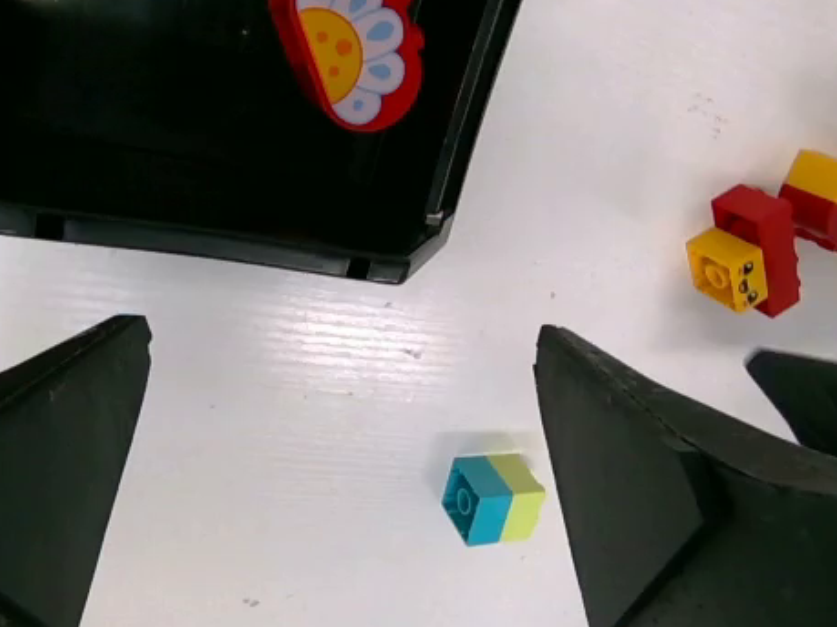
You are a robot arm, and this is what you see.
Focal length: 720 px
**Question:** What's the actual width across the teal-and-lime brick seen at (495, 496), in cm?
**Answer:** 5.2 centimeters.

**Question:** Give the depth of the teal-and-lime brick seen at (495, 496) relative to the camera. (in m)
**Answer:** 0.357 meters.

